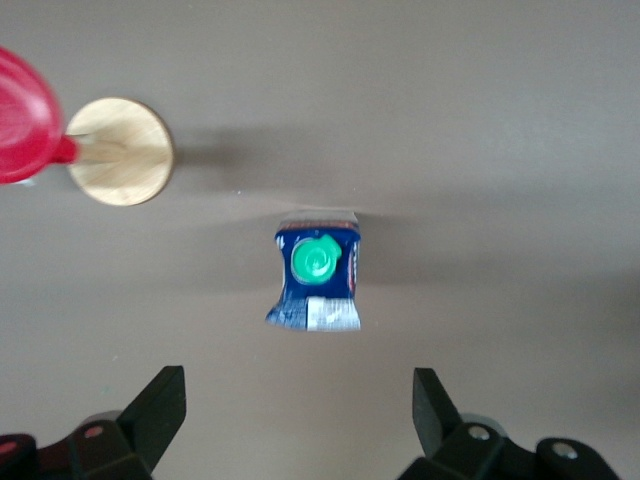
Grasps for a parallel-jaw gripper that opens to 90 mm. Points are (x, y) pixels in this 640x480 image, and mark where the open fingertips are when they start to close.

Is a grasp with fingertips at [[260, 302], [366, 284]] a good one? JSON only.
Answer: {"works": true}

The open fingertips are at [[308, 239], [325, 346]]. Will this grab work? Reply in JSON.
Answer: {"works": false, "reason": "finger_hits_object"}

